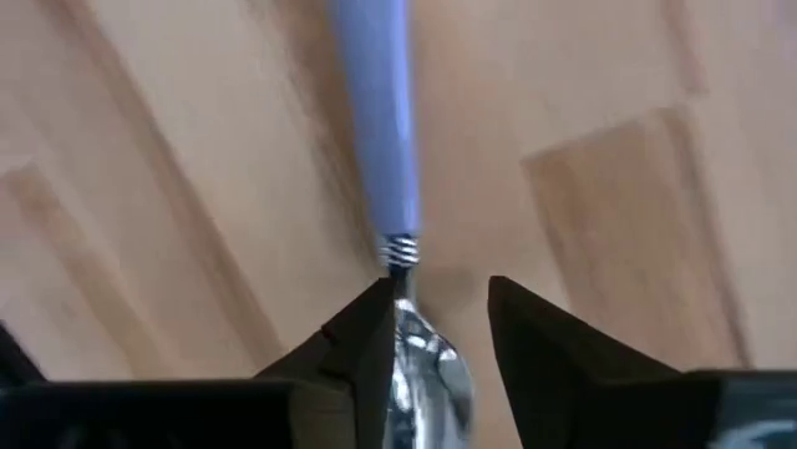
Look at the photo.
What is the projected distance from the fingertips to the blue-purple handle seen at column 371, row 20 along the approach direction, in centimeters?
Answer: 0.5 cm
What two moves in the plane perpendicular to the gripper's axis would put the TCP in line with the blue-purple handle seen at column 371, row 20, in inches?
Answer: left: 0.7 in, up: 2.6 in
